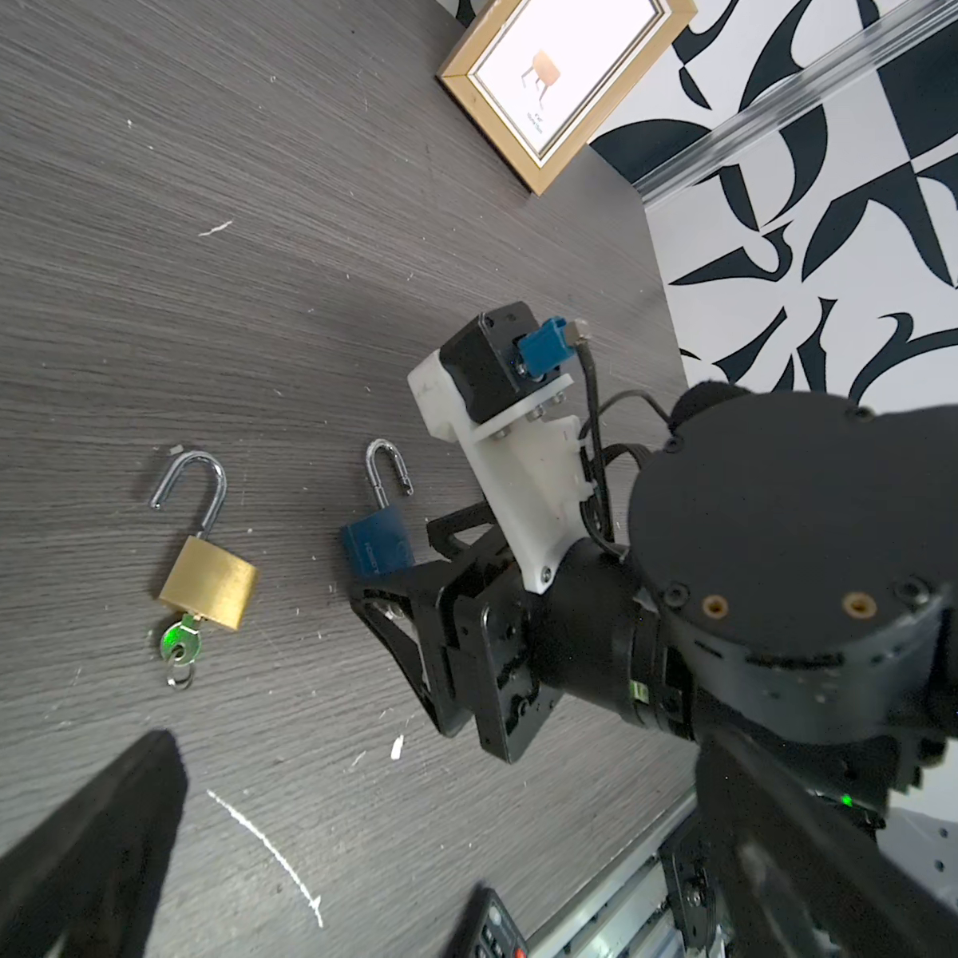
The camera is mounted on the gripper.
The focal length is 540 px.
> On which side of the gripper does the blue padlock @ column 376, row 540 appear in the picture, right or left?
left
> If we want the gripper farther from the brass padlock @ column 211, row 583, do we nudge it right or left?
right
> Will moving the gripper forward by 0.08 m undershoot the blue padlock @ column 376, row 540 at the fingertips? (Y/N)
Y
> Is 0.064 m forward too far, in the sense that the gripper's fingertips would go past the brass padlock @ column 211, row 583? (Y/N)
N
